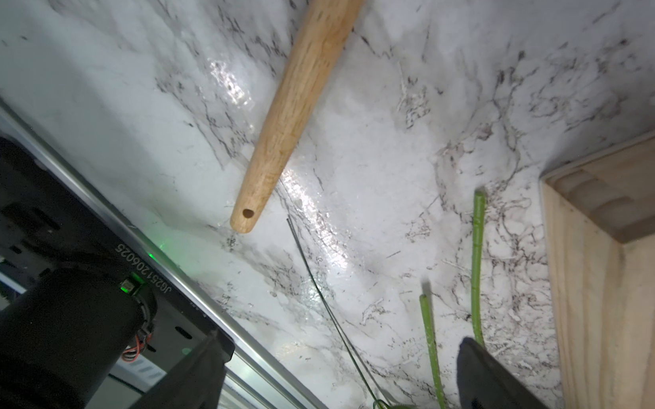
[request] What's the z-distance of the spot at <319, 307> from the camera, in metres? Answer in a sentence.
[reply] The z-distance from the camera to the spot at <319, 307> is 0.194 metres.
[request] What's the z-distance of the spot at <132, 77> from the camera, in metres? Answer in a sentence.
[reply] The z-distance from the camera to the spot at <132, 77> is 0.118 metres.
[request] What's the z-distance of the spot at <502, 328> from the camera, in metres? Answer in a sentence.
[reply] The z-distance from the camera to the spot at <502, 328> is 0.194 metres.
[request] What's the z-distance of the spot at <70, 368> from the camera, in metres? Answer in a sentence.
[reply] The z-distance from the camera to the spot at <70, 368> is 0.149 metres.
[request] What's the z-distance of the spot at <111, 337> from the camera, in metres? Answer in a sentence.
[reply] The z-distance from the camera to the spot at <111, 337> is 0.177 metres.
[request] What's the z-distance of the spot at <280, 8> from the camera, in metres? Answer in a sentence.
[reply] The z-distance from the camera to the spot at <280, 8> is 0.102 metres.
